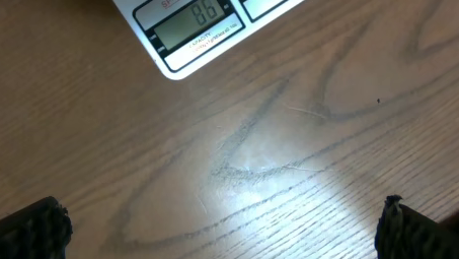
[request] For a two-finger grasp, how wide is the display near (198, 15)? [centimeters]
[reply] 1.9 centimeters
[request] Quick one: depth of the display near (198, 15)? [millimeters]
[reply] 248 millimeters
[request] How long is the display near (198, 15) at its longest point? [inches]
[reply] 2.0 inches
